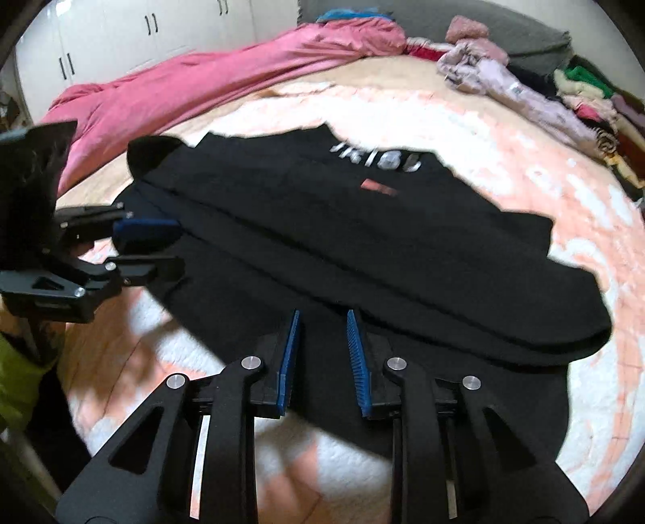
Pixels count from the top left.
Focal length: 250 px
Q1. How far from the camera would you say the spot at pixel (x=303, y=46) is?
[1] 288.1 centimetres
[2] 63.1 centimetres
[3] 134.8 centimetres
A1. 2

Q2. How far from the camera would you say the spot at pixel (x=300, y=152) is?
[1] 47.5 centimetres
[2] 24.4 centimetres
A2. 2

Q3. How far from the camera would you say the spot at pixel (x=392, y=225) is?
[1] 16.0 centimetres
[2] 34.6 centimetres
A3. 1

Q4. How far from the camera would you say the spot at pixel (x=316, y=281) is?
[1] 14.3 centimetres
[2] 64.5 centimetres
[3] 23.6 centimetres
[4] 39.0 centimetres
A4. 1

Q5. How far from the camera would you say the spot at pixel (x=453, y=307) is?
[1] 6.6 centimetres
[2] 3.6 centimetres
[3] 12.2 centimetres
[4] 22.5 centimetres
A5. 3

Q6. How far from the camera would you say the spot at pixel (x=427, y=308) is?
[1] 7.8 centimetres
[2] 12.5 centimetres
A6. 2

